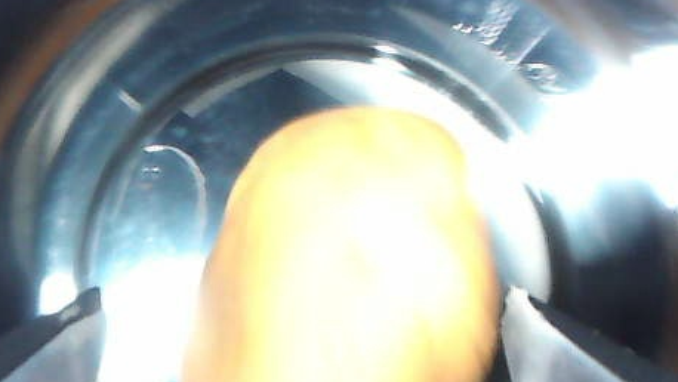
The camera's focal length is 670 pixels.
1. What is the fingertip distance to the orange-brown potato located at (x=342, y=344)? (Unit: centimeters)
approximately 2.0 cm
